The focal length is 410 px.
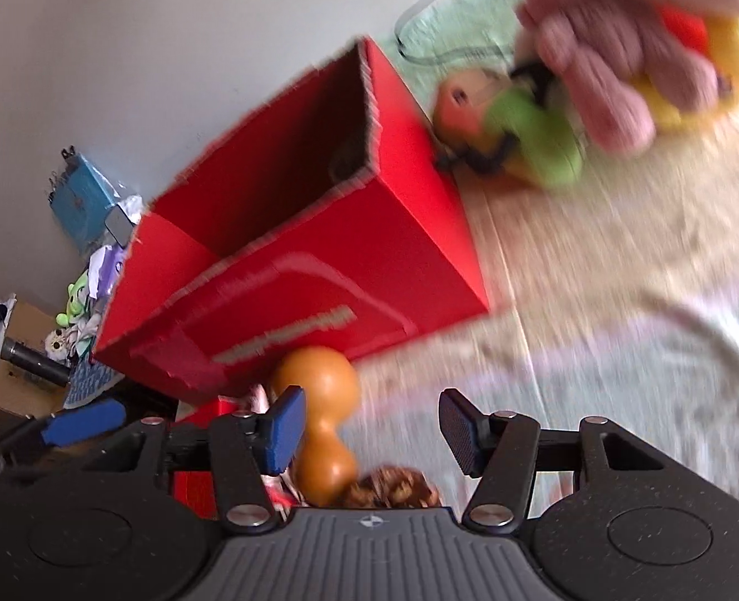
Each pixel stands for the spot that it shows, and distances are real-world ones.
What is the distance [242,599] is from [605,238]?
257 mm

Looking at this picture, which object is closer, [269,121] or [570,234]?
[570,234]

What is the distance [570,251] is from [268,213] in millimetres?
302

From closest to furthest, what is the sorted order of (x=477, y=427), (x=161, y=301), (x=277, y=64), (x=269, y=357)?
(x=477, y=427) → (x=269, y=357) → (x=161, y=301) → (x=277, y=64)

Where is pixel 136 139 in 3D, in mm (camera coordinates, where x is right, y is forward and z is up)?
(-518, 764, 354)

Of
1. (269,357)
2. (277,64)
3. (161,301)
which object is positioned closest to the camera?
(269,357)

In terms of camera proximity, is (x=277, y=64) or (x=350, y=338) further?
(x=277, y=64)

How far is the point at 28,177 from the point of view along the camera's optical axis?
802 millimetres

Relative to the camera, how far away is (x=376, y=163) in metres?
0.168

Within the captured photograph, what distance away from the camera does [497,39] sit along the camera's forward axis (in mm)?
404

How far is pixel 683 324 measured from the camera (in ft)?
0.568

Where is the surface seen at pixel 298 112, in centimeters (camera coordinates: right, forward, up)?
(-6.1, 32.8, 16.1)

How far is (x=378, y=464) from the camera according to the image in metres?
0.246

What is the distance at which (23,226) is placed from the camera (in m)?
0.952

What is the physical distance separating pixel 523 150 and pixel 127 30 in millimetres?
761

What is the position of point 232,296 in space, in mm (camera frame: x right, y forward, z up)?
(-77, 225, 2)

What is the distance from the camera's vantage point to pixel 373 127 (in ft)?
0.609

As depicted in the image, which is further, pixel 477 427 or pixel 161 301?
pixel 161 301

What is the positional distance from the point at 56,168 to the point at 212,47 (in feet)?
1.832

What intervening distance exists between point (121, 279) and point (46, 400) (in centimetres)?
99.7

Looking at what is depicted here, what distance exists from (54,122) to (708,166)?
1126 mm

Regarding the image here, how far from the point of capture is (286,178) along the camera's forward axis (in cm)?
38.7

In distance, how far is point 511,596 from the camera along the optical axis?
0.129 feet
